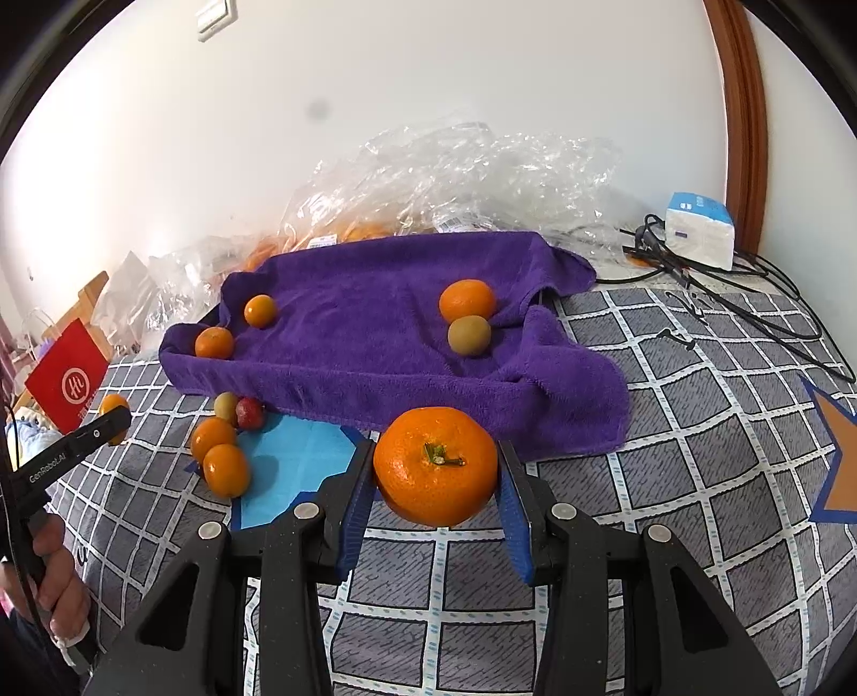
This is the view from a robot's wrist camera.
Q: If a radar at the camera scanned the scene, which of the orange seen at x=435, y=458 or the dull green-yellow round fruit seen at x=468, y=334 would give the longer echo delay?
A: the dull green-yellow round fruit
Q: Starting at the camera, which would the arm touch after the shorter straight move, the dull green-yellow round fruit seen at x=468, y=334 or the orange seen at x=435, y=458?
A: the orange
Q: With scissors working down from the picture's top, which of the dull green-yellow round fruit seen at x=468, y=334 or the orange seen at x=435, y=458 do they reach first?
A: the dull green-yellow round fruit
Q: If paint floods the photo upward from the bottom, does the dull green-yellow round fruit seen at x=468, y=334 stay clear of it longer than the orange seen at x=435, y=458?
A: yes
